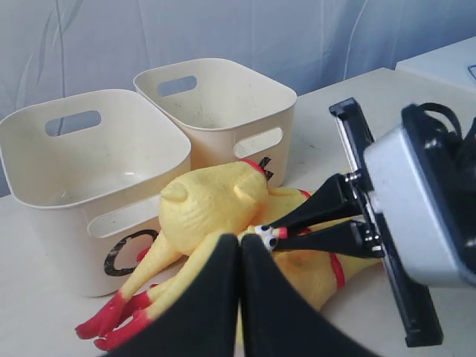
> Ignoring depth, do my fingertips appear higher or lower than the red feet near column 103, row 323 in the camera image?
The fingertips are higher in the camera image.
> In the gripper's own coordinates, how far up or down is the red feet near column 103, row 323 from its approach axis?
Move the gripper 15.5 centimeters down.
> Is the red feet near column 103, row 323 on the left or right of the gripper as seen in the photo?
For the red feet near column 103, row 323, it's left.
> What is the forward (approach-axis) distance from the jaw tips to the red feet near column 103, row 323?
That'd be 13.3 centimeters.
